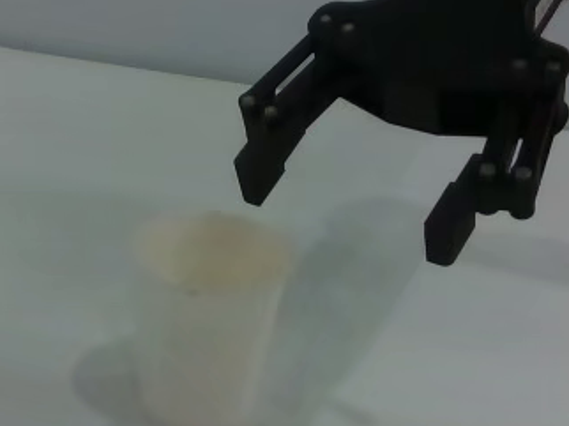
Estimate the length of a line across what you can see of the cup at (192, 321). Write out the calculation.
Real size ≈ 6.1 cm
Endpoints: (136, 321), (274, 321)
Size in pixels = 274 - 136 = 138 px
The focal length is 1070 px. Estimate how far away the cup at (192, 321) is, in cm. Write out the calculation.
Distance from the camera = focal length · real size / size in pixels = 1070 · 6.1 / 138 = 47.3 cm
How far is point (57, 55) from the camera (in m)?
0.92
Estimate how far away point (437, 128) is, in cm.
39.7
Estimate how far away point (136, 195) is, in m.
0.69
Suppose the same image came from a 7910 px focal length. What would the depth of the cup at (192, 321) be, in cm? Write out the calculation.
Distance from the camera = focal length · real size / size in pixels = 7910 · 6.1 / 138 = 349.6 cm
